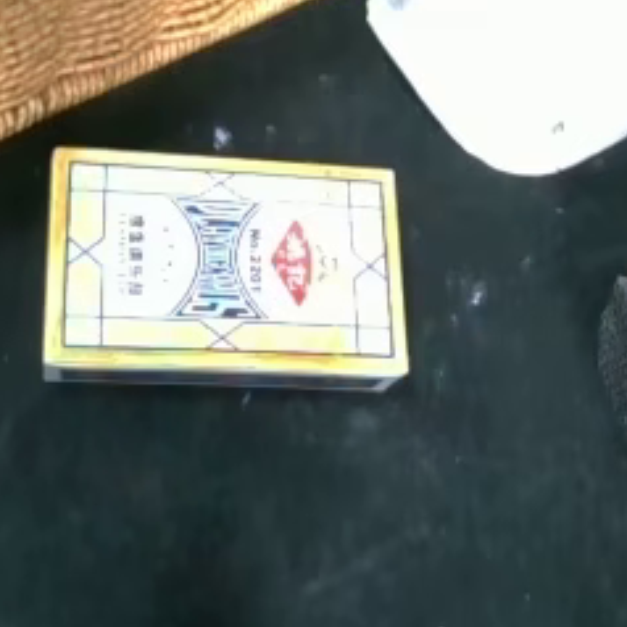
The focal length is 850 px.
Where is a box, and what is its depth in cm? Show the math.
Location: (225, 280)
Edges: (49, 264), (399, 275)
Apparent span = √((399 − 49)² + (275 − 264)²) = 350 px
Actual span ≈ 9.4 cm
Depth = focal length × actual span ÷ apparent span = 850 × 9.4 ÷ 350 = 22.8 cm
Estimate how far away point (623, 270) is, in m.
0.26
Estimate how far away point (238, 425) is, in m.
0.23
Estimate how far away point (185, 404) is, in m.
0.23
